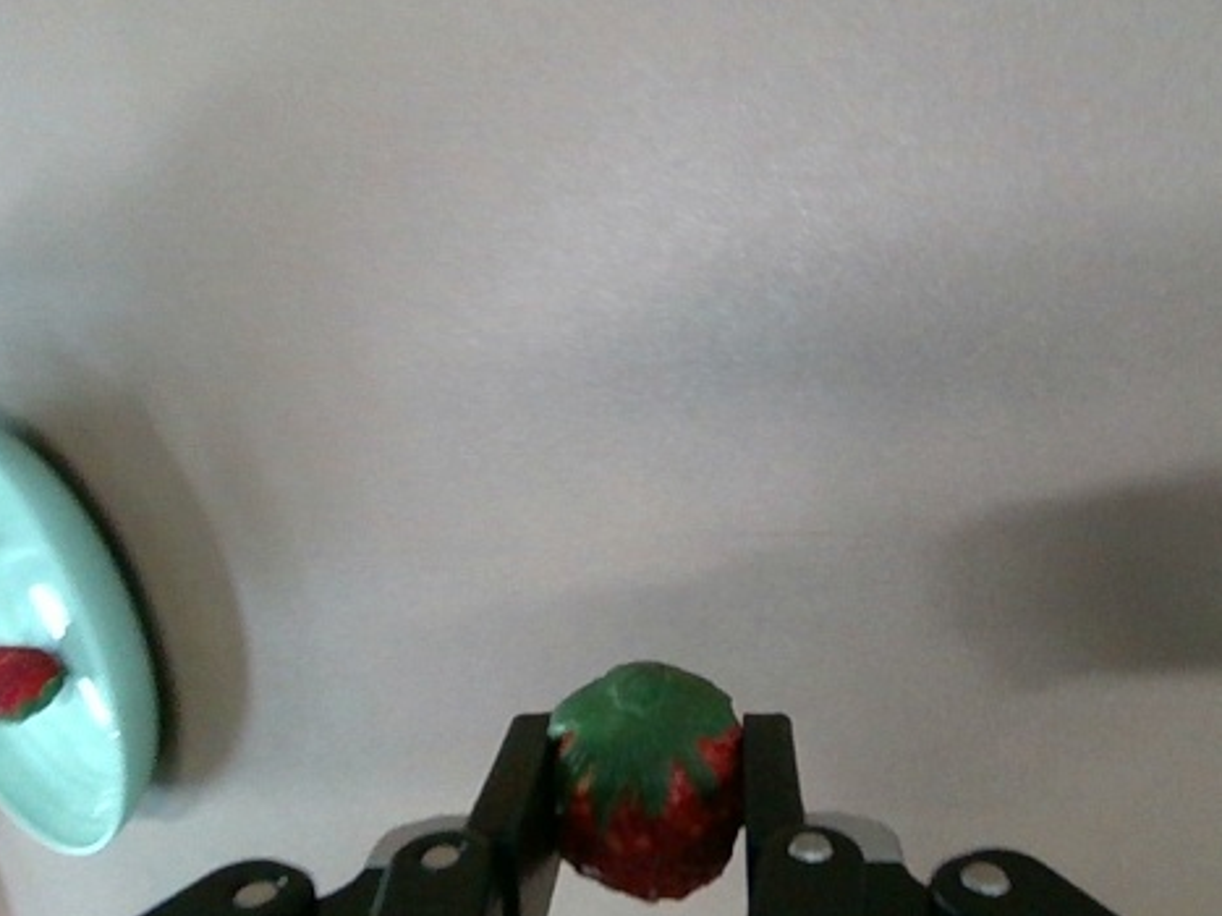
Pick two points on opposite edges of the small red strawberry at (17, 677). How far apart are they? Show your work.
True size ≈ 2.9 cm
Edge pixels: (17, 647), (17, 721)
Size in the image = 721 − 647 = 74 px
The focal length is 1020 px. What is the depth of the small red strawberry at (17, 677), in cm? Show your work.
Depth = focal length × true size ÷ size in the image = 1020 × 2.9 ÷ 74 = 40.0 cm
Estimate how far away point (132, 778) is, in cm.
37.7
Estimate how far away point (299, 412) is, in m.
0.302
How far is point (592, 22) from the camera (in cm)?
21.3
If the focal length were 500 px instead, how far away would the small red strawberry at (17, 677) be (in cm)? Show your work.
Depth = focal length × true size ÷ size in the image = 500 × 2.9 ÷ 74 = 19.6 cm
